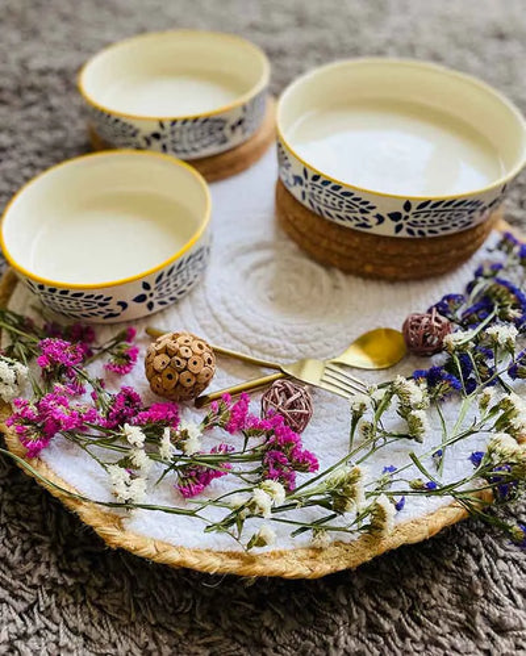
Input: How long do you think the spoon bowl at (374, 350) is (cm)?
Output: 4.6
Input: In this image, is the small beaded ball at (179, 366) narrower than 9 cm?
Output: yes
Input: longest dimension the gold spoon at (351, 356)
I need it in cm.
Output: 15.0
Input: Find the real distance, not the image one, between the ceramic bowl at (176, 92) and the woven jute coaster at (376, 246). I need it in cm.
Output: 21.5
